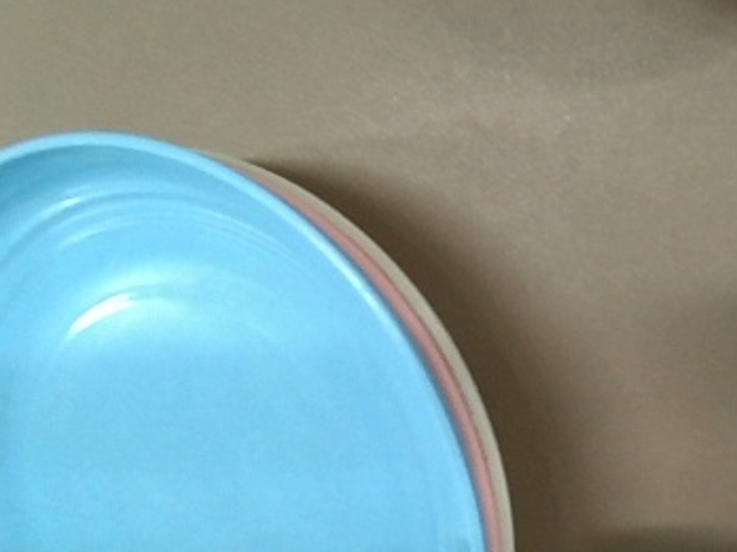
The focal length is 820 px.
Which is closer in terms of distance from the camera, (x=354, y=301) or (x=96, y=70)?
(x=354, y=301)

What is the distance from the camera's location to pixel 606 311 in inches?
7.56

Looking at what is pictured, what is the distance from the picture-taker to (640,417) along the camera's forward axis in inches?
7.46

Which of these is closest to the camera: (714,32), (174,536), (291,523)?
(714,32)

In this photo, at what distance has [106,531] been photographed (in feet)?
0.838

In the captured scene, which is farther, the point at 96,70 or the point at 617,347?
the point at 96,70

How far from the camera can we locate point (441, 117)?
0.684 feet

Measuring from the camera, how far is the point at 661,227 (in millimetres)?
185

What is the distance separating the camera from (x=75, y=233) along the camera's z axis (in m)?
0.236

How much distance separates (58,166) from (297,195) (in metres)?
0.067

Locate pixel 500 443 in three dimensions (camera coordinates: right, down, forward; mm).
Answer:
(34, 43, 207)

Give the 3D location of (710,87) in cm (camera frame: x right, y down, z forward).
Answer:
(7.7, -4.3, 17.8)

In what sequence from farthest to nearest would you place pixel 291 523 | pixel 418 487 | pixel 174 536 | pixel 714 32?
pixel 174 536 → pixel 291 523 → pixel 418 487 → pixel 714 32

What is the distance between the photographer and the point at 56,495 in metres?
0.262

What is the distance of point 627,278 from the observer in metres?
0.189

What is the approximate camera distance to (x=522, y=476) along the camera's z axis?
0.204 meters

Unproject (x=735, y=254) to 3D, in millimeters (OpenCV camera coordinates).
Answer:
(84, -5, 178)

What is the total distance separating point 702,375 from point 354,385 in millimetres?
85

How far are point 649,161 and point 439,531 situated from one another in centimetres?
10.1

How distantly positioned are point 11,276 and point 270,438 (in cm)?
8.9

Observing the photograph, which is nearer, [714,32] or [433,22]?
[714,32]

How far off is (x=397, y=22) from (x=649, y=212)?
0.080m

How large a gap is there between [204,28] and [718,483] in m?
0.182
